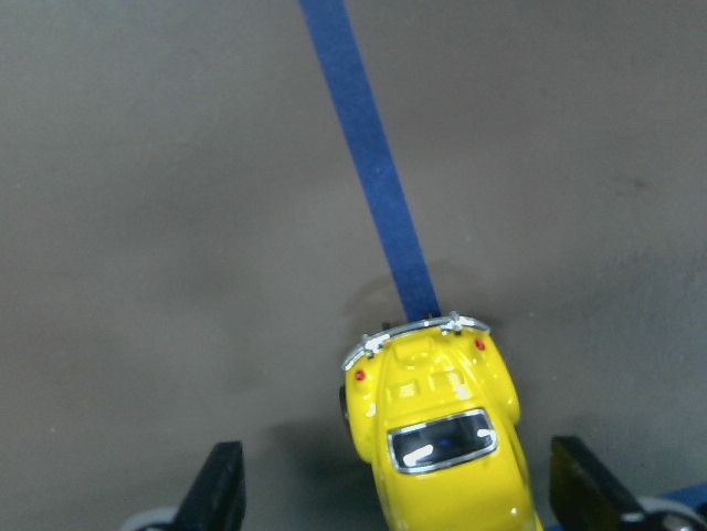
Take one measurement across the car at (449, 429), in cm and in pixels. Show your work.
True span ≈ 4.4 cm
Edges: (354, 447), (520, 417)
Span in the image = √((520 − 354)² + (447 − 417)²) = 169 px
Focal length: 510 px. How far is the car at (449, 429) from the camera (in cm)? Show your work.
Distance = focal length × true span ÷ span in the image = 510 × 4.4 ÷ 169 = 13.3 cm
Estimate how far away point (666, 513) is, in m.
0.10
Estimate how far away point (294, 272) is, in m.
0.15
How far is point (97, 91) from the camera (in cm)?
12.9
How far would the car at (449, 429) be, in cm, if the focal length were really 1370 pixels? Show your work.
Distance = focal length × true span ÷ span in the image = 1370 × 4.4 ÷ 169 = 35.7 cm
